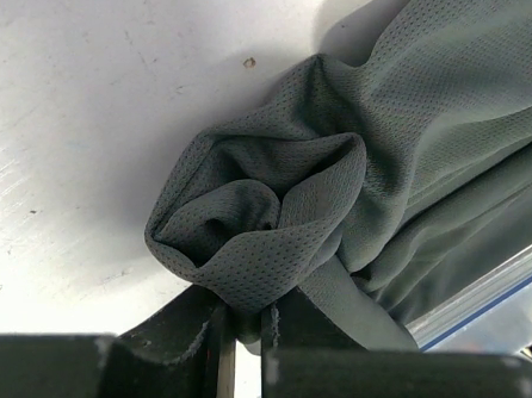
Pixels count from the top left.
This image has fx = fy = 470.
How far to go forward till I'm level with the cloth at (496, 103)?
Estimated 3.1 centimeters.
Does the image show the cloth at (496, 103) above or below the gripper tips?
In the image, the cloth at (496, 103) is above the gripper tips.
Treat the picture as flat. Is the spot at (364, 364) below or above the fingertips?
In the picture, the spot at (364, 364) is below the fingertips.
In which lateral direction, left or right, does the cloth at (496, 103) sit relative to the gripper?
I'd say right.
